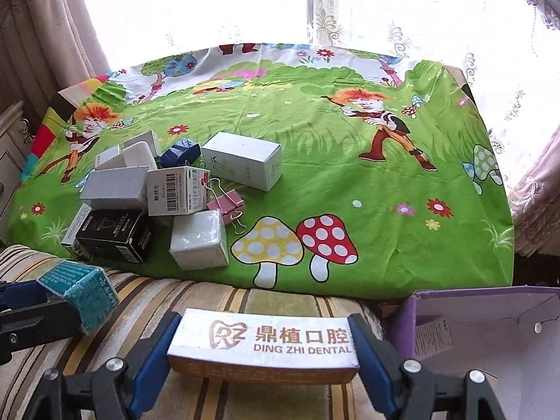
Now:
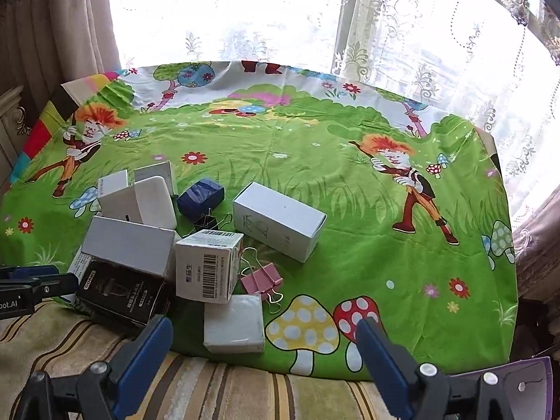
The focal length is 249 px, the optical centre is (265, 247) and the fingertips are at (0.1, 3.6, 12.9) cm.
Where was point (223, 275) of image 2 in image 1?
[182, 189]
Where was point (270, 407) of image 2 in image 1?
[220, 308]
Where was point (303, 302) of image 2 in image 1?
[266, 222]
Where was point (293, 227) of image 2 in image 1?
[250, 157]
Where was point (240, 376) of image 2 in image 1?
[200, 287]
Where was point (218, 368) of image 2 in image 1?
[183, 283]
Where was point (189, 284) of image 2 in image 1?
[157, 202]
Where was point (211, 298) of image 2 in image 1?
[173, 211]
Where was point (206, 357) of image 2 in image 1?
[177, 278]
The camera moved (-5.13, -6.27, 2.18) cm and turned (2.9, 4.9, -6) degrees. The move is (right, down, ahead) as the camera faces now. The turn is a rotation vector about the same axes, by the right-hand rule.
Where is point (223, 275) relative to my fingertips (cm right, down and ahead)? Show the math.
Same point in image 1: (182, 189)
Lens distortion: small
Without the rotation = (182, 189) rotated by (-2.9, -4.9, 6) degrees = (165, 191)
Parallax in y = 191 − 275 = -84 px
Pixels from centre = 191 − 247 = -56 px
Depth = (focal length × move down − pixels from centre × move ahead) / parallax = (249 × (-6.27) − (-56) × 2.18) / (-84) = (-1561.23 − (-122.08)) / (-84) = -1439.15 / (-84) = 17.1 cm
Right of the camera = (x − centre x) × depth / focal length = (223 − 265) × 17.1 / 249 = -2.9 cm
Down from the camera = (y − centre y) × depth / focal length = (275 − 247) × 17.1 / 249 = 1.9 cm
Offset = (right, down, depth) − fingertips = (-2.9, 1.9, 17.1) − (0.1, 3.6, 12.9) = (-3.0, -1.7, 4.2) cm
Between the fingers? no
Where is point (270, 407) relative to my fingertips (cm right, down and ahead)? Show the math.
Same point in image 1: (220, 308)
Lens distortion: too large to triangulate
Depth by eye ≈ 13.5 cm
Right of the camera ≈ 0.4 cm
Down from the camera ≈ 10.2 cm
Offset = (right, down, depth) − fingertips = (0.4, 10.2, 13.5) − (0.1, 3.6, 12.9) = (0.3, 6.6, 0.6) cm
Between the fingers? no
